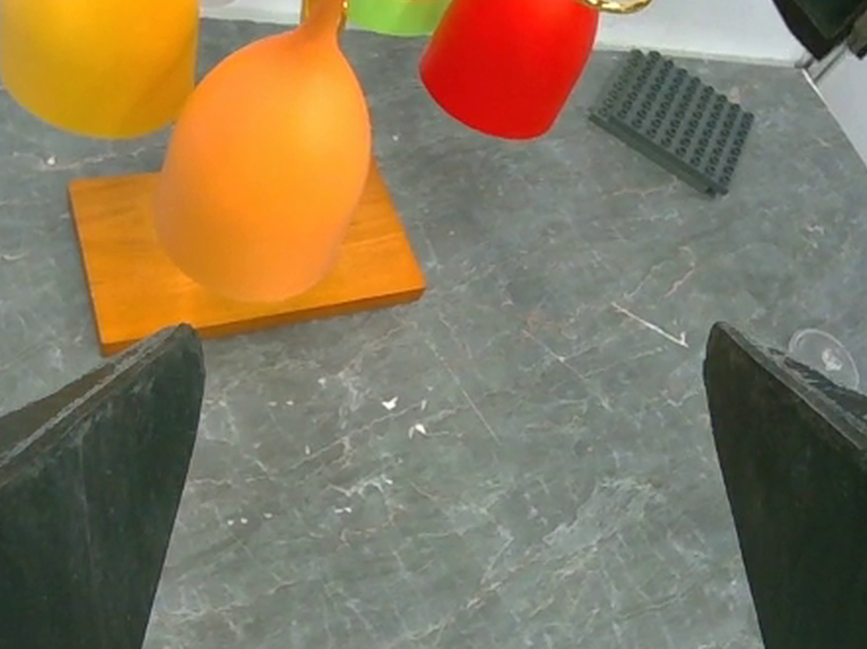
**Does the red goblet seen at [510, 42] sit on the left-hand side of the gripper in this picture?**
no

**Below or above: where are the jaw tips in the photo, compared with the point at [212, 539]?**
In the photo, the jaw tips are above the point at [212, 539].

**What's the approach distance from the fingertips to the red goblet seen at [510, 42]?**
About 10.7 in along the axis.

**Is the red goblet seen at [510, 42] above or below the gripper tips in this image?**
The red goblet seen at [510, 42] appears above the gripper tips in the image.

